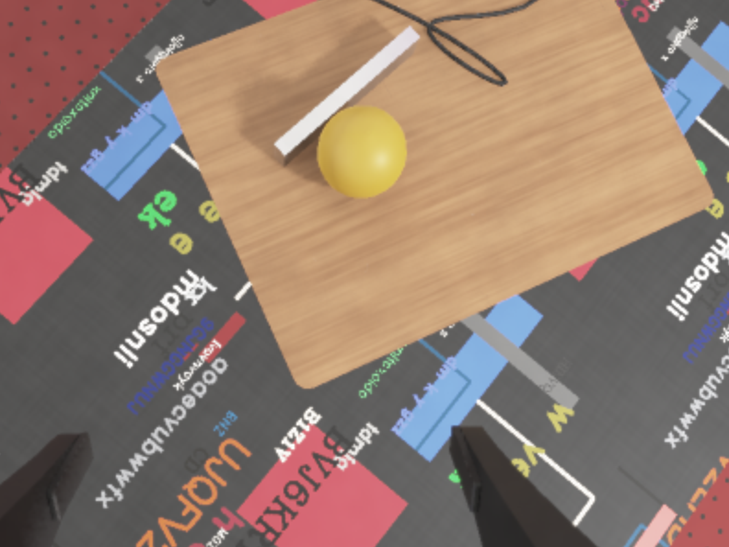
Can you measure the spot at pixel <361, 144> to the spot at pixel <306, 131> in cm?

6.0cm.

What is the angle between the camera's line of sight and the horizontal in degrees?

74°.

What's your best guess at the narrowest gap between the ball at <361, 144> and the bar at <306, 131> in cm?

0.7cm.

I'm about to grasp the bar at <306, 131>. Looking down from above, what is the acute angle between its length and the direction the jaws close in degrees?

43°.

